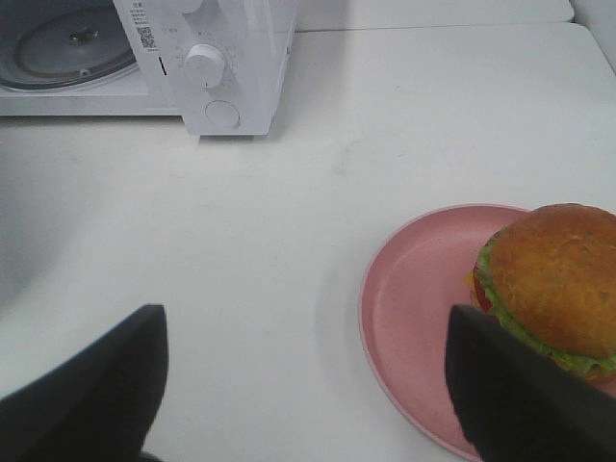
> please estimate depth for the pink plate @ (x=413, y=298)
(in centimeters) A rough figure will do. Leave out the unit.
39
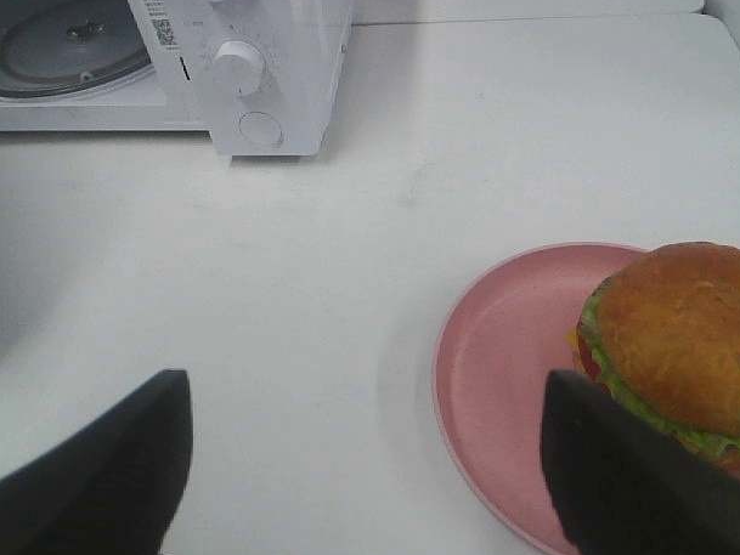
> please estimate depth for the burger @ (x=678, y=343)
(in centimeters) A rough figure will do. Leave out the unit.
27
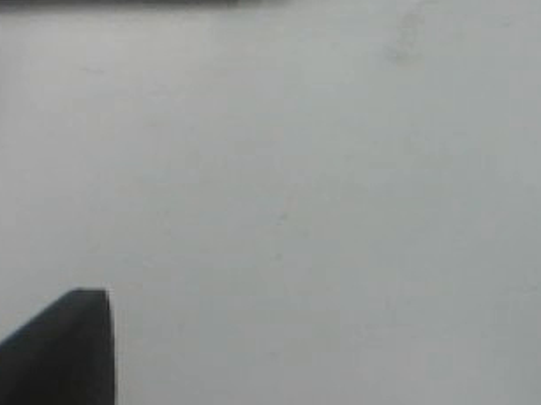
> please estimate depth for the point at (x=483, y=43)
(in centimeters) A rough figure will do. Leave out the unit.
50
